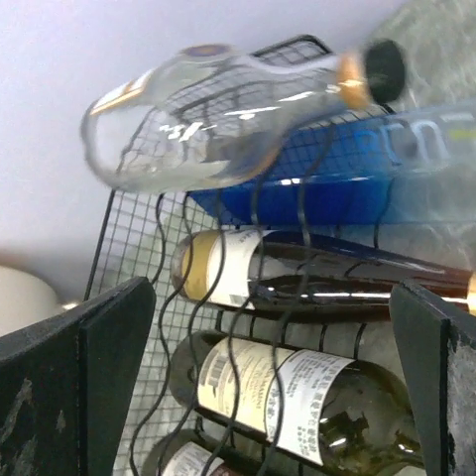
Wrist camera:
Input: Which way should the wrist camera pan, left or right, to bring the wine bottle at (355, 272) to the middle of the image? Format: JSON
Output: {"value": "right"}
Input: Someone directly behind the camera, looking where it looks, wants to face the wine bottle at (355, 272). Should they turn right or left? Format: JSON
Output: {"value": "right"}
